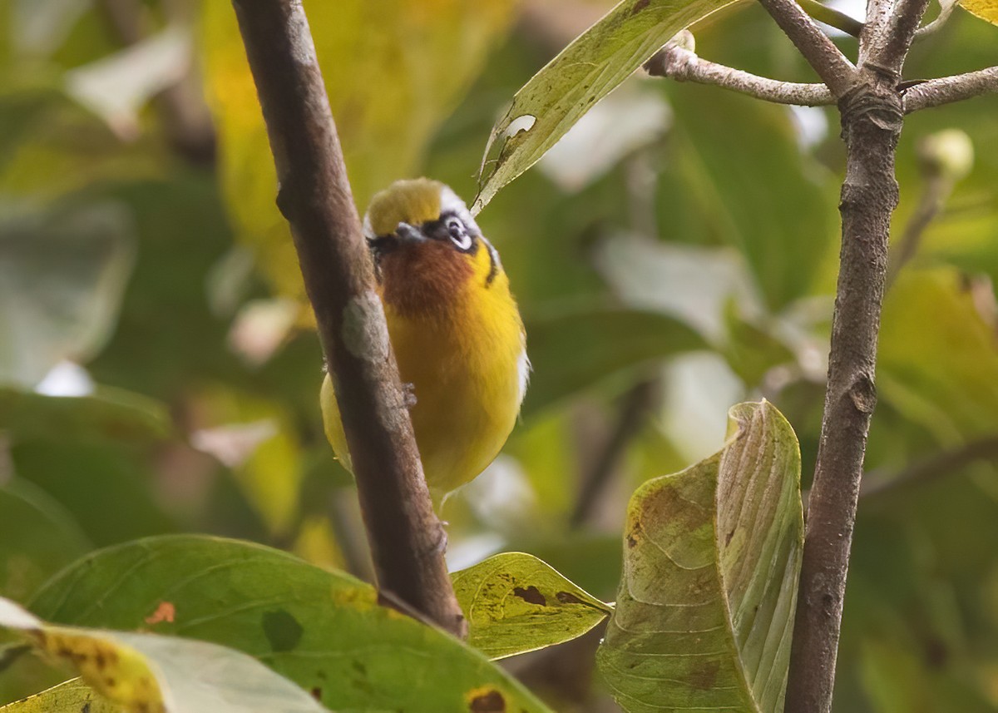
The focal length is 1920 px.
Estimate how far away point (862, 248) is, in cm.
48.0
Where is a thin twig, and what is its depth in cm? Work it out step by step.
Position in the image: (733, 79)
Edge pixels: (650, 59), (834, 101)
Size in the image = sqrt((834 - 650)**2 + (101 - 59)**2) = 189 px
True size ~ 5.0 cm
Distance from the camera = focal length * true size / size in the image = 1920 * 5.0 / 189 = 50.8 cm
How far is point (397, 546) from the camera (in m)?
0.483
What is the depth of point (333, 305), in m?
0.473
